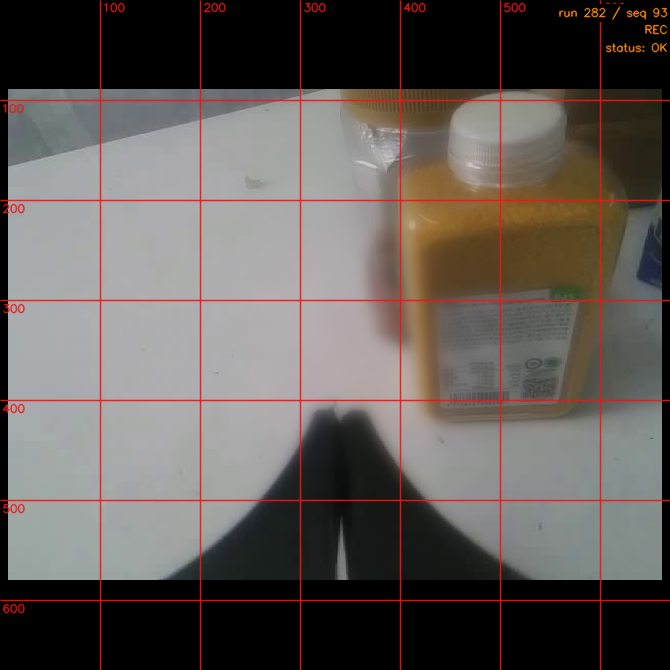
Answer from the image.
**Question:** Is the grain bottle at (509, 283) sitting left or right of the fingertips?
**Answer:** right

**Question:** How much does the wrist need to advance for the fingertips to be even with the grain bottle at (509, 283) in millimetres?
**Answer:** 90 mm

